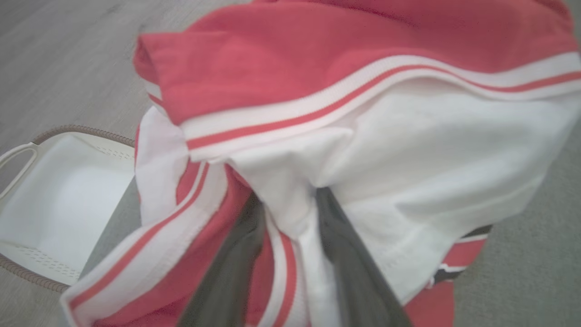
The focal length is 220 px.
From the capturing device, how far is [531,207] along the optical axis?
0.147m

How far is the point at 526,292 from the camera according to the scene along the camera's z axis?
124 mm

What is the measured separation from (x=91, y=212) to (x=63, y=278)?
0.122 m

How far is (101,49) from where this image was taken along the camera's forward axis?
67.6 centimetres

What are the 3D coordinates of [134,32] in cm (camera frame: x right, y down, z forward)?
(-52.7, -47.5, 71.9)

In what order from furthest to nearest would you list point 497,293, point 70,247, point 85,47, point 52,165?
point 85,47
point 52,165
point 70,247
point 497,293

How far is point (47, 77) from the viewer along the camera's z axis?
2.022ft

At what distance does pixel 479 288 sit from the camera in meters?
0.124

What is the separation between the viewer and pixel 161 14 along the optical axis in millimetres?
763

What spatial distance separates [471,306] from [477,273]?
19mm

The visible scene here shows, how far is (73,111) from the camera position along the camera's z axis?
1.917ft

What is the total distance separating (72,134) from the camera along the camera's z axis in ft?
1.290

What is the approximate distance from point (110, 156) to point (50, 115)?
14.65 inches

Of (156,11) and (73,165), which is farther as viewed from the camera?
(156,11)

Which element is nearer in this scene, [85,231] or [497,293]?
[497,293]

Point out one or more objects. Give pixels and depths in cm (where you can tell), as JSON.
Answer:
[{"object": "white basket", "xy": [59, 205], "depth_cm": 38.8}, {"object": "jersey", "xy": [408, 150]}]

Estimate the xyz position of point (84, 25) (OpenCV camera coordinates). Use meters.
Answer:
(-0.710, -0.509, 0.714)

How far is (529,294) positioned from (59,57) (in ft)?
3.626
